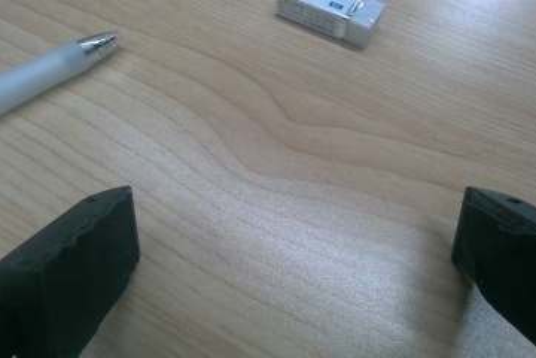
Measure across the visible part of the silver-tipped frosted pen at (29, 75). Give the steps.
True size ≈ 1.2 cm
Edges: (24, 65), (38, 94)
Size in the image = sqrt((38 - 24)^2 + (94 - 65)^2) = 32 px
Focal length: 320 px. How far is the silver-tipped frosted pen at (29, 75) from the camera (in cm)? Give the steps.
Distance from the camera = focal length * true size / size in the image = 320 * 1.2 / 32 = 12.0 cm
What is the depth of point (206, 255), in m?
0.097
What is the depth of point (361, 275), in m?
0.095
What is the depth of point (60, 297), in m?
0.057
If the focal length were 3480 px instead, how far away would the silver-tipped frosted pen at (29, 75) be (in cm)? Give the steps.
Distance from the camera = focal length * true size / size in the image = 3480 * 1.2 / 32 = 130.5 cm
